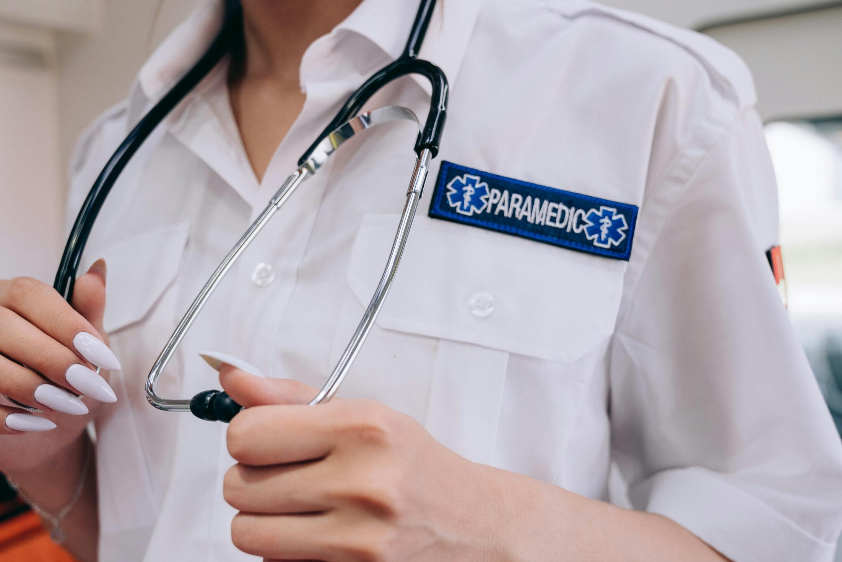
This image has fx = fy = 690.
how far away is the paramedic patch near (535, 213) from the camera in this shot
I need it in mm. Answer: 305
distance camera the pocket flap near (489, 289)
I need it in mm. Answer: 306
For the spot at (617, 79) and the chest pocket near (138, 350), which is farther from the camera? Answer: chest pocket near (138, 350)
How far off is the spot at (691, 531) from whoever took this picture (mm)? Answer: 295
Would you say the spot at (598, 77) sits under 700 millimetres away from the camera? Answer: Yes.
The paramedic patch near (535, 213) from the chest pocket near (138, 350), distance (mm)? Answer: 213
